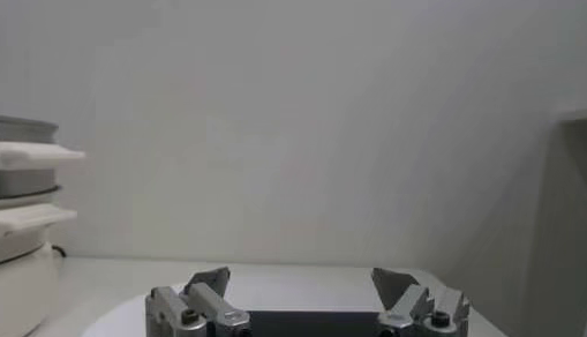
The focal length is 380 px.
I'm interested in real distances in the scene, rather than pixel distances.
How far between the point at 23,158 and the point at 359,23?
547 mm

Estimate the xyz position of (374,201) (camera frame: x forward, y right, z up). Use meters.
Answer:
(0.686, 0.146, -0.060)

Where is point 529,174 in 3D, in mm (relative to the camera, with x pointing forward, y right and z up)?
(702, 435, -12)

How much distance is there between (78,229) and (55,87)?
0.830 ft

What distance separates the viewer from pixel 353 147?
67.9cm

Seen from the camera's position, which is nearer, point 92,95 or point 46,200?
point 46,200

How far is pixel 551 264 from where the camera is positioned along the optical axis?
71.4cm

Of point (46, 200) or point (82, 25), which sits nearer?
point (46, 200)

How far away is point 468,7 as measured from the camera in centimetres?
67.5

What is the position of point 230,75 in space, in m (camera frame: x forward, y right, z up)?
(0.662, -0.111, 0.161)

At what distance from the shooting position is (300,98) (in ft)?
2.195

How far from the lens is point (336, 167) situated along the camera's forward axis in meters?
0.679

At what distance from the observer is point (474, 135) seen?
0.691 meters

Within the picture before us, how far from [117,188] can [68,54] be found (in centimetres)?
24.5

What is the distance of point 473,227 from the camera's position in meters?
0.699

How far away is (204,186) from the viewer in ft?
2.200

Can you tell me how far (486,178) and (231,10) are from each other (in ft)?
1.783

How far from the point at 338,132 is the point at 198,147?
24.8 cm

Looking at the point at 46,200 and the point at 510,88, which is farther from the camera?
the point at 510,88

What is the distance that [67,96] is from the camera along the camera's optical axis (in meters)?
0.654

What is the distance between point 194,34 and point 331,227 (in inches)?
16.38
